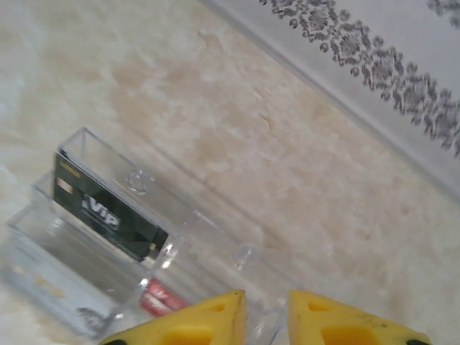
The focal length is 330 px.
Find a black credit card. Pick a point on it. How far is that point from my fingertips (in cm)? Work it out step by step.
Where the fingertips would meet: at (268, 305), depth: about 9.3 cm
Black credit card: at (81, 194), depth: about 22.9 cm
Forward = object depth - fingertip depth = 22.9 - 9.3 = 13.6 cm
Right of the fingertips: about -13.1 cm
Down from the fingertips: about -2.6 cm
Total distance = sqrt(forward^2 + right^2 + down^2) = sqrt(13.6^2 + (-13.1)^2 + (-2.6)^2) = 19.1 cm
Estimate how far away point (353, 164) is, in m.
0.458
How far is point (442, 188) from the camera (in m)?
0.505
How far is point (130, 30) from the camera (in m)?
0.425
